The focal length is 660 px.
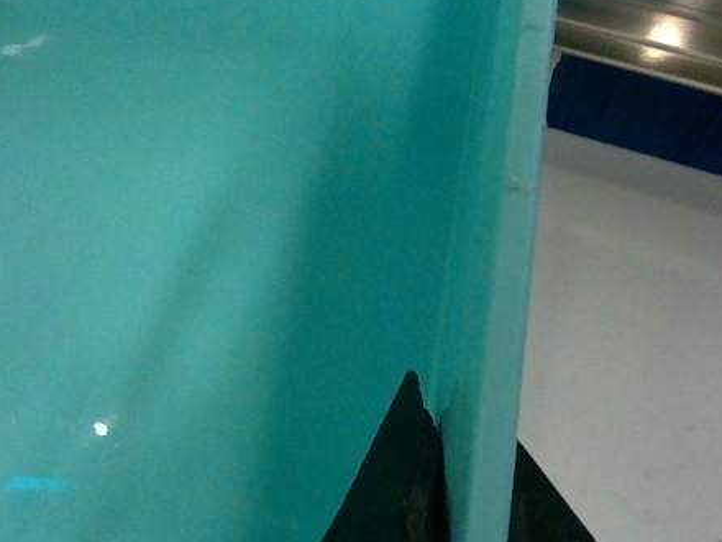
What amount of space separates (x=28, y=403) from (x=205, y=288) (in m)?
0.05

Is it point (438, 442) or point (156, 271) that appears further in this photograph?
point (156, 271)

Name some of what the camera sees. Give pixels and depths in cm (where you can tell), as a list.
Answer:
- wall (504, 161)
- white tabletop (693, 358): 32.3 cm

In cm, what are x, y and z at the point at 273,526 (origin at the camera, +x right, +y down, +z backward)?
(-2.1, 6.0, -15.9)

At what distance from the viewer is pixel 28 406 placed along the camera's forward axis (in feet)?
0.56

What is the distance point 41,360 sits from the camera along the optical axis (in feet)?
0.57

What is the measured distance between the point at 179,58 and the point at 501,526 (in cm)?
16.3

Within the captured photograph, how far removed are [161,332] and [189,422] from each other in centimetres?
2.5

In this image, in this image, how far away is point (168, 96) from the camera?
18.7cm

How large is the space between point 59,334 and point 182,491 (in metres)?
0.05

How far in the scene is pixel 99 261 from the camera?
0.590 feet

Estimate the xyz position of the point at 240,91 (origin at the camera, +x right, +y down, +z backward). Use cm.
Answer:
(-3.4, -5.1, -18.5)

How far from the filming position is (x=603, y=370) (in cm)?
31.7

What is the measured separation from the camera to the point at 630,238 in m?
0.37

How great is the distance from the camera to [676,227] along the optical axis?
37.5cm

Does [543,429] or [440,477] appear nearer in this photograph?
[440,477]

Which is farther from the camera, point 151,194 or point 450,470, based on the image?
point 151,194

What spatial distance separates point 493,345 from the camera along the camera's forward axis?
0.07 meters
